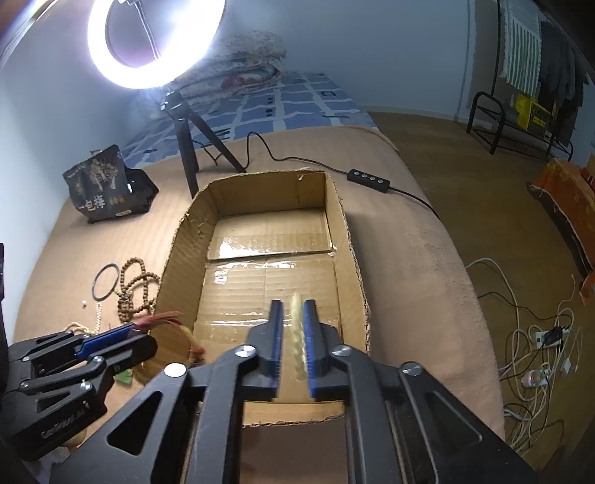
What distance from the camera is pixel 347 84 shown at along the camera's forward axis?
1241 mm

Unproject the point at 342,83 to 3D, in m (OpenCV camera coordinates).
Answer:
(0.333, -1.107, 1.232)

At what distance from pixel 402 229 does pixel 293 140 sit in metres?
0.319

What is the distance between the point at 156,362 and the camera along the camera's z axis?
15.5cm

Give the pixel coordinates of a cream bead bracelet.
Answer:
(298, 335)

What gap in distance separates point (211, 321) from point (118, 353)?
125mm

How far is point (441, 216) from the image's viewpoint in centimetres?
72.1

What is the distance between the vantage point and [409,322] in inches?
8.15

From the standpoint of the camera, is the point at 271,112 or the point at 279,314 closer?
the point at 279,314

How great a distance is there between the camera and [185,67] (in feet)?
0.706

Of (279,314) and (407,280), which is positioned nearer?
(279,314)

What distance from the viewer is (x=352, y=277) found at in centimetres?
18.6

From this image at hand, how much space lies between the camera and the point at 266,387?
6.5 centimetres

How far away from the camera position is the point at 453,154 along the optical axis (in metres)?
1.001

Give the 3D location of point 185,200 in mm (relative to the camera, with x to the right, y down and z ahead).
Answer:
(-195, -86, 377)

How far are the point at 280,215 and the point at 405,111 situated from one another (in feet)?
5.553

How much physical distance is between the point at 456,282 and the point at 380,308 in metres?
0.111
